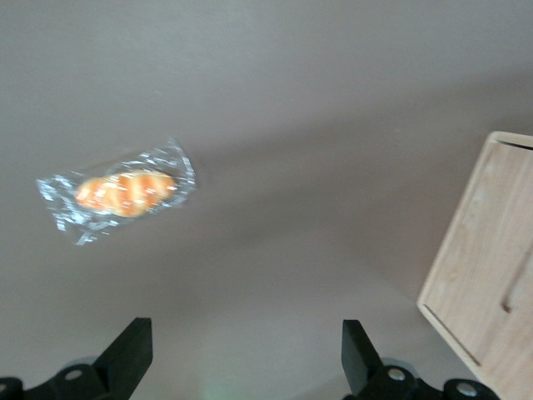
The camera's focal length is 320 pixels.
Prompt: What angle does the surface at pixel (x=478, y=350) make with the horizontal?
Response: 87 degrees

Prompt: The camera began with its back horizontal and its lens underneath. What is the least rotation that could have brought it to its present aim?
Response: 21 degrees

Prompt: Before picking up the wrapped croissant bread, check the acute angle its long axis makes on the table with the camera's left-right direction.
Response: 8 degrees

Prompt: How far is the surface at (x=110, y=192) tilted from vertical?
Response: 75 degrees

